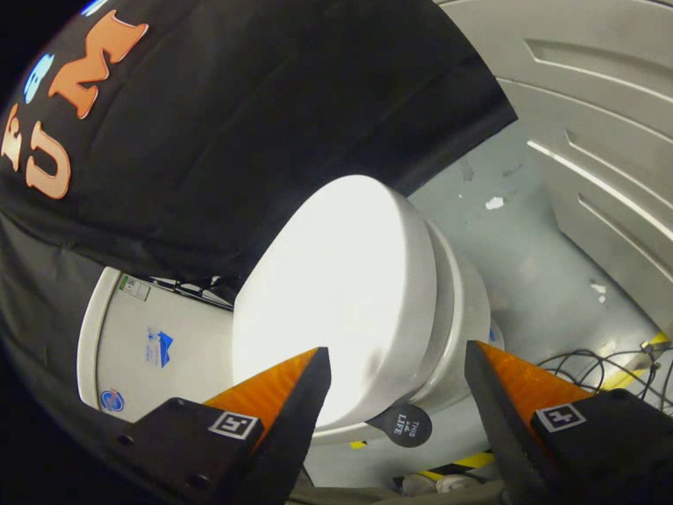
What's the distance from my viewpoint to pixel [430, 131]? Around 85.7 cm.
What's the distance from my viewpoint to pixel [171, 299]? Around 55.9 cm.
What's the distance from my viewpoint to pixel [490, 146]? Around 89.2 cm.
What's the distance from my viewpoint to pixel [452, 234]? Around 76.8 cm.
What's the distance from my viewpoint to pixel [200, 136]? Around 75.5 cm.
What's the distance from my viewpoint to pixel [545, 359]? Around 42.8 cm.
